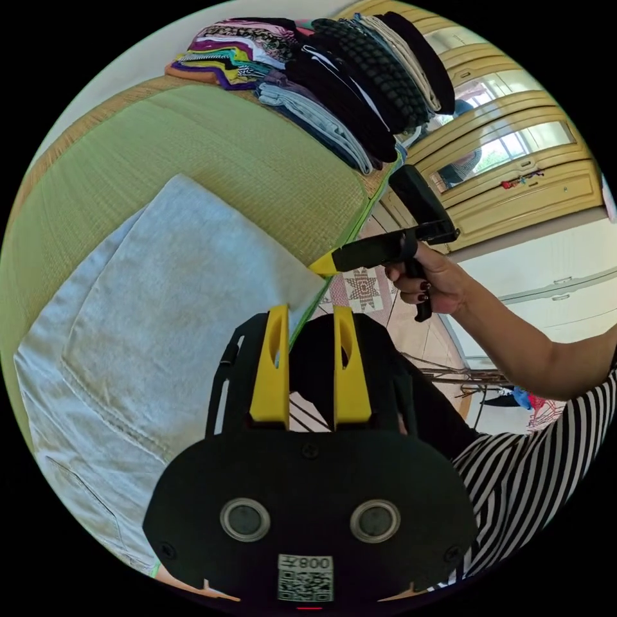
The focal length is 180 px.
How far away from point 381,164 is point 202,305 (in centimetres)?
54.6

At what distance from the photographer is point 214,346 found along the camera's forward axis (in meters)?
0.176

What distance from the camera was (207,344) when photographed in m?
0.173

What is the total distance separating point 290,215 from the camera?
263mm

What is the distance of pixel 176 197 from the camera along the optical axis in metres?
0.170

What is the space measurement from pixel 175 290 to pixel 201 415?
139 mm

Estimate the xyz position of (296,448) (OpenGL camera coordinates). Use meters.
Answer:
(-0.005, -0.042, -0.047)

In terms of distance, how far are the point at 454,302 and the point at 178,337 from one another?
0.325m

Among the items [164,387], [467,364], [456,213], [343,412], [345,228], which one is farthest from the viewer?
[467,364]

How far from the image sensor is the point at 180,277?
0.551 ft

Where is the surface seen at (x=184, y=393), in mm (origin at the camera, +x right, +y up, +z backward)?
(-135, -84, -152)

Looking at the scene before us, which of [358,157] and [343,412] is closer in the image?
[343,412]

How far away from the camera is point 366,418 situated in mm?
61

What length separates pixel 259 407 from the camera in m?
0.065

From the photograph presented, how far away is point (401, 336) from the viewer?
1.319 metres

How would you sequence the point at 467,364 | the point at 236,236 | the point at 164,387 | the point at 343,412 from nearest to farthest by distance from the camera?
the point at 343,412, the point at 164,387, the point at 236,236, the point at 467,364

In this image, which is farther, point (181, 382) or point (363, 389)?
point (181, 382)

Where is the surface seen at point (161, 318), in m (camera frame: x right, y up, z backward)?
(-0.161, -0.004, -0.153)

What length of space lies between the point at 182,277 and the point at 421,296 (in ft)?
0.928

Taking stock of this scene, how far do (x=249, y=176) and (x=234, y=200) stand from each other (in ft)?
0.213

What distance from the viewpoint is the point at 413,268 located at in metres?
0.197

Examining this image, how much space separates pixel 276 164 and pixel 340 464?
41.1cm
